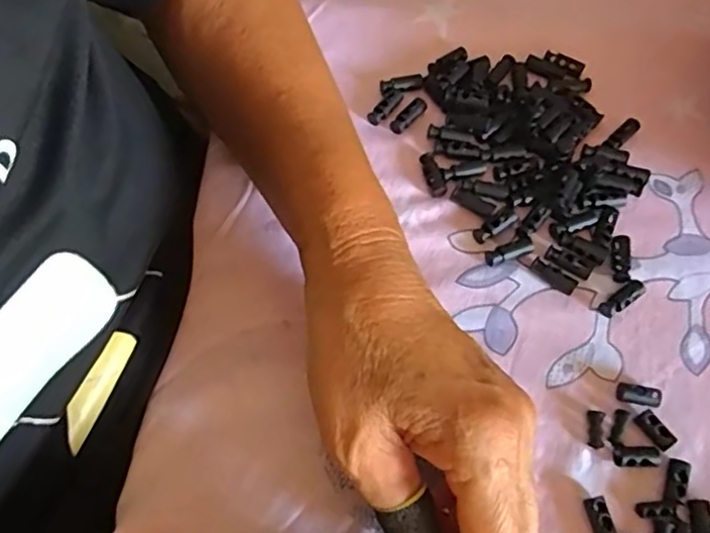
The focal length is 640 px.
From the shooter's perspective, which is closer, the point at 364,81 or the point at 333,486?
the point at 333,486

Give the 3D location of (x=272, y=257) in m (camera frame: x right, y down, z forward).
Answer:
(-0.043, -0.004, 0.331)

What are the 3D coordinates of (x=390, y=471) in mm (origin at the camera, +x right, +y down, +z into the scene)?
(13, 74, 231)

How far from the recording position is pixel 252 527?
10.68 inches

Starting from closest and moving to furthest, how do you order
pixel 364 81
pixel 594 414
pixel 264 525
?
pixel 264 525
pixel 594 414
pixel 364 81

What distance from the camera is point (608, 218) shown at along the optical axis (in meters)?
0.342

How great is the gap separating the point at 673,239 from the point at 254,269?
221 mm

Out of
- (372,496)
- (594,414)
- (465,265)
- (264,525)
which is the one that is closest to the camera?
(372,496)

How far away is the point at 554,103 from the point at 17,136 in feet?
0.944

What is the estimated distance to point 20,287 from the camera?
0.717 ft

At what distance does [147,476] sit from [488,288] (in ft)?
0.608

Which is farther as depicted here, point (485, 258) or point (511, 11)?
point (511, 11)

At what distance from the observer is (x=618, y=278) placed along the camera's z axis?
0.332 metres

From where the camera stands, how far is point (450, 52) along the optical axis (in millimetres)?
387

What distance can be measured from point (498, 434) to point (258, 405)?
12.5 cm

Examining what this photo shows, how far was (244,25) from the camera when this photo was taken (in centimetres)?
29.1

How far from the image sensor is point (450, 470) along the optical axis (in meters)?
0.217

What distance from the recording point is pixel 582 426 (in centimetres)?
30.1

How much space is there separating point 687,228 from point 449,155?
13.2 cm

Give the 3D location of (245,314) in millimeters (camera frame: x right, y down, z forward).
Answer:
(-54, 24, 317)

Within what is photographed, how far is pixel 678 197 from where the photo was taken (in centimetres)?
35.6

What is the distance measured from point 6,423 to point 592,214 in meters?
0.289

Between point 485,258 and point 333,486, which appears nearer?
point 333,486
